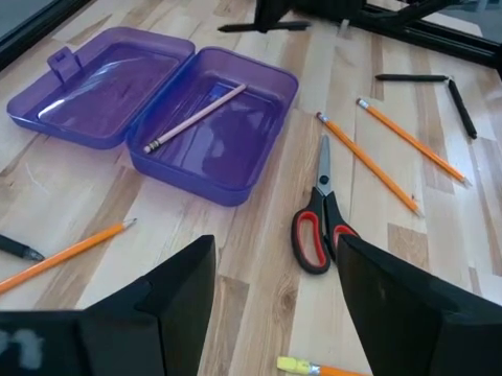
Input: Annotating this image, I draw a line starting at the gripper and ending at the orange pencil seen at 10,285. Does it head left or right?
Output: Left
Input: From the camera's view, which of left or right makes the statement 'the scissors seen at 322,208 lies to the ___ of the lid seen at 81,104' untrue?
Output: Left
Input: To give the orange pencil seen at 10,285 more sideways clearance from the scissors seen at 322,208, which way should the orange pencil seen at 10,285 be slid in the image, right or left?
Output: Left
Input: If a depth image from this camera shows near things brighter, would the orange pencil seen at 10,285 appear darker than the lid seen at 81,104?
Output: No
